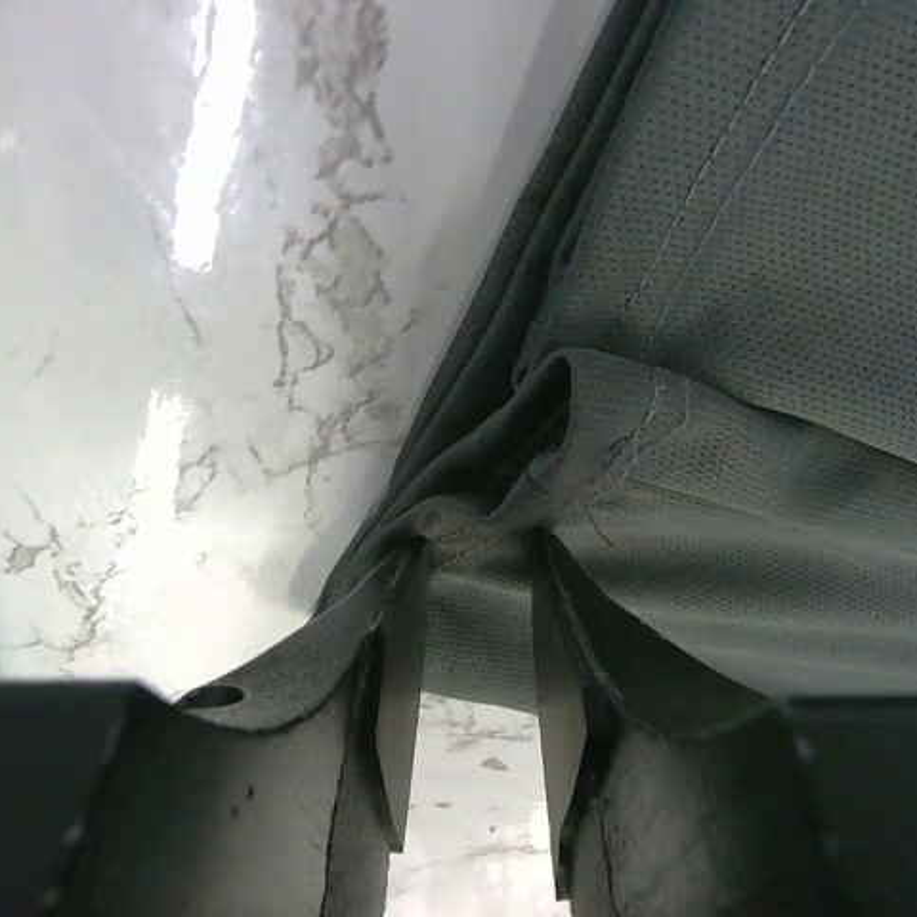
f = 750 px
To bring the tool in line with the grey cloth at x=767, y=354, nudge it right.
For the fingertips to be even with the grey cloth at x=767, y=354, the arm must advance 12 millimetres.
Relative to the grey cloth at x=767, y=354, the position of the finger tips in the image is lower.
